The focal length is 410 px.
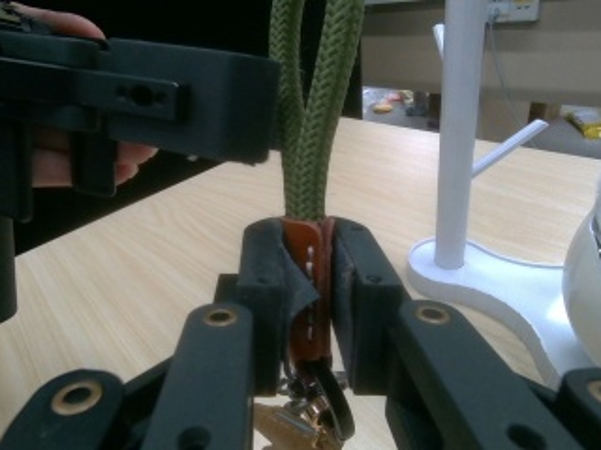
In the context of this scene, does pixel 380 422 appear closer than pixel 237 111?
No

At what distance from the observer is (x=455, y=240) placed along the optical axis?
0.29m

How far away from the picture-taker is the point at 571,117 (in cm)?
216.3

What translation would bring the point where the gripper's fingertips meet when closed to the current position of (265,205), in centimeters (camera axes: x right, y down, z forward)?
(-3.7, -2.8, 32.3)

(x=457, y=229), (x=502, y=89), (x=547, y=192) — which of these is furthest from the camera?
(x=502, y=89)

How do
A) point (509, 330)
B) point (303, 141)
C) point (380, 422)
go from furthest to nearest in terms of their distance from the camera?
1. point (509, 330)
2. point (380, 422)
3. point (303, 141)

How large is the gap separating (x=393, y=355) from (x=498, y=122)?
189.8 centimetres

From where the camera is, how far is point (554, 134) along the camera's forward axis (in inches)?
81.09

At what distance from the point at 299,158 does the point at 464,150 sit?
0.20 metres

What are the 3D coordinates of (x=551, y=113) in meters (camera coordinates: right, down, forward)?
(1.258, -0.565, 2.160)

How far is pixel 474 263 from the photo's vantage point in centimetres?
29.9

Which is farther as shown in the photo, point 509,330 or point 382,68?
point 382,68

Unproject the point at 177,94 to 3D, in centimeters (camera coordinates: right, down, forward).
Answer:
(-2.6, -2.8, 8.5)

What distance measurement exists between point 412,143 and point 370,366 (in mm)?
492

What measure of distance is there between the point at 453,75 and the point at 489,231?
0.17 metres

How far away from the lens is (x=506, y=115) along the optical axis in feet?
5.60

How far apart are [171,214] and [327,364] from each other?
384 mm

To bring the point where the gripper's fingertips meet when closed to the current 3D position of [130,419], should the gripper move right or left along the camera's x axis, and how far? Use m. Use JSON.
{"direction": "left", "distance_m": 0.023}

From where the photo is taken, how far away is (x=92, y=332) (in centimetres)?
29.5

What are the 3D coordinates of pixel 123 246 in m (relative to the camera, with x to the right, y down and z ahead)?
(-0.178, 0.022, 0.395)

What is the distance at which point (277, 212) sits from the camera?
42.1cm

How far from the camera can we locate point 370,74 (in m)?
1.90

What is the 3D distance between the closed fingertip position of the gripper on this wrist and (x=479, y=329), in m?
0.20

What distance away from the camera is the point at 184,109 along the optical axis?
0.09 meters

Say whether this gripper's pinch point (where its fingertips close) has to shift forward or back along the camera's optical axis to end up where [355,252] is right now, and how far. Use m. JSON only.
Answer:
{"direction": "back", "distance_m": 0.026}

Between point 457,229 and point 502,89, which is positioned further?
point 502,89

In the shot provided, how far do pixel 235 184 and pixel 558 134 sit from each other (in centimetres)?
207.6
